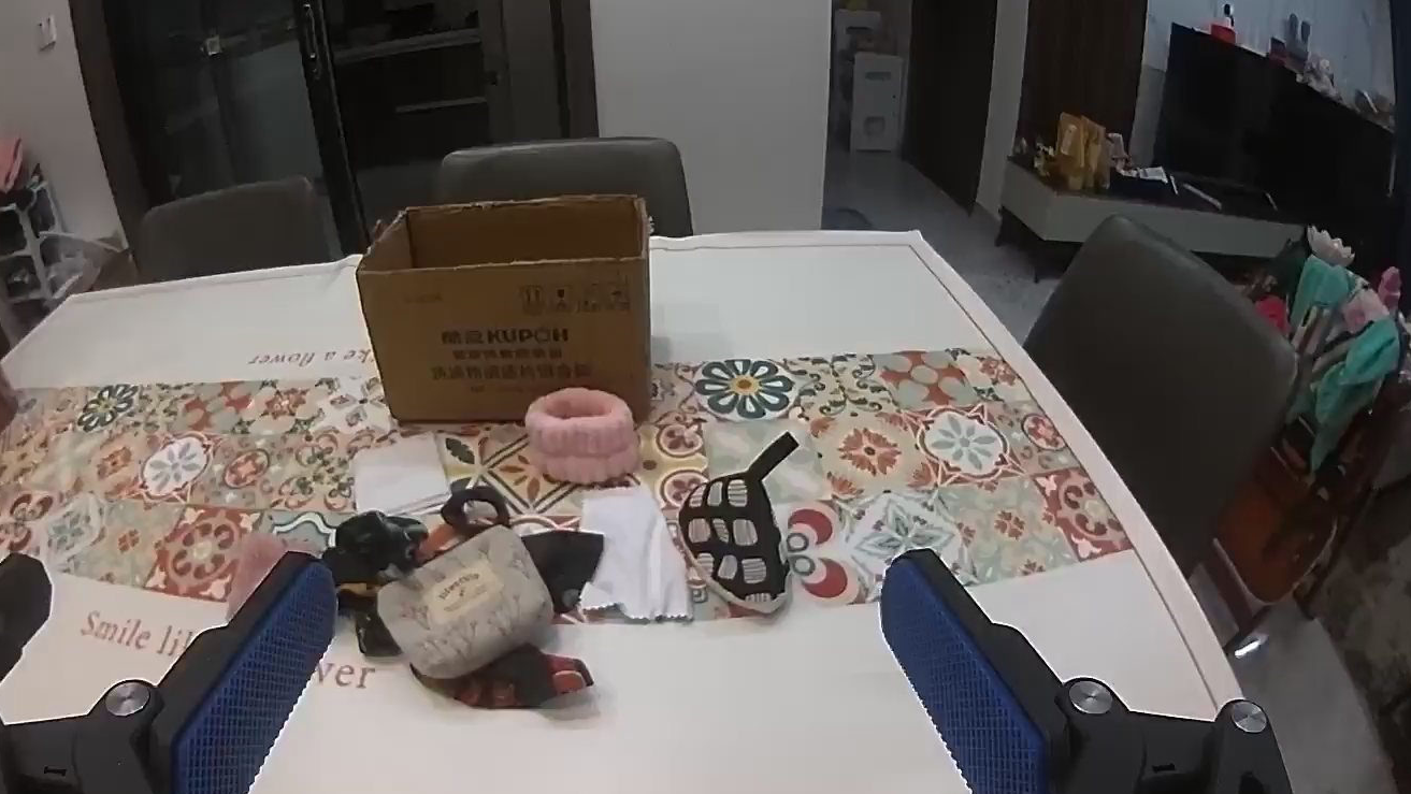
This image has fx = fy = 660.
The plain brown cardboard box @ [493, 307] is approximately 22.4 centimeters in width.
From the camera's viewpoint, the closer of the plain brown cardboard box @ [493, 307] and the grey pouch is the grey pouch.
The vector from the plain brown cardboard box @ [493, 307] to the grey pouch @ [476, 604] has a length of 22.4 centimeters.
